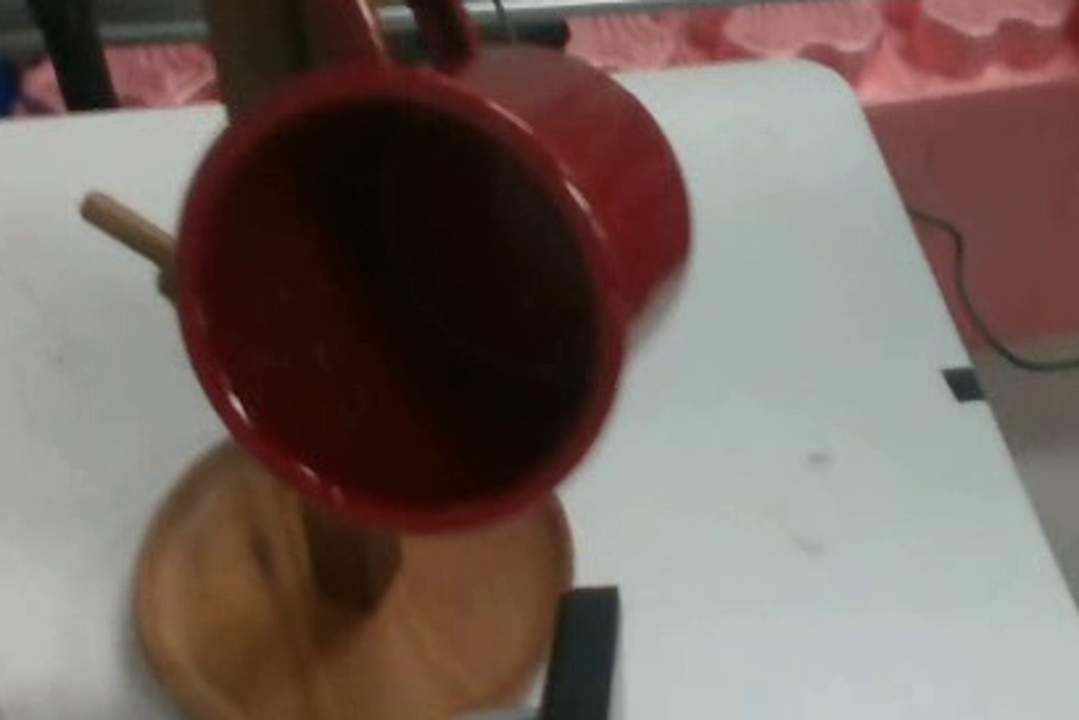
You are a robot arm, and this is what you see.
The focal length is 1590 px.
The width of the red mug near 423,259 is 95 millimetres.
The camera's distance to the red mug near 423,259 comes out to 423 millimetres.
